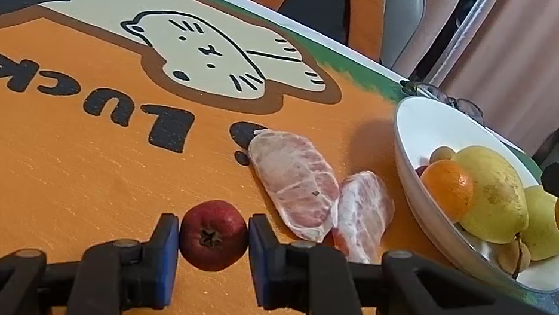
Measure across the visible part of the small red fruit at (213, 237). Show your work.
Physical span ≈ 2.3 cm
Edge pixels: (213, 200), (213, 271)
Apparent span = 271 - 200 = 71 px
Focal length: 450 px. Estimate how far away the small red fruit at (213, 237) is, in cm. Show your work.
Depth = focal length * physical span / apparent span = 450 * 2.3 / 71 = 14.6 cm
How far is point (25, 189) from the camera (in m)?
0.196
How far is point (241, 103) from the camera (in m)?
0.321
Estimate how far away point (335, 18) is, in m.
0.693
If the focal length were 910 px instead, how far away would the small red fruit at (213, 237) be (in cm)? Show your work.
Depth = focal length * physical span / apparent span = 910 * 2.3 / 71 = 29.5 cm
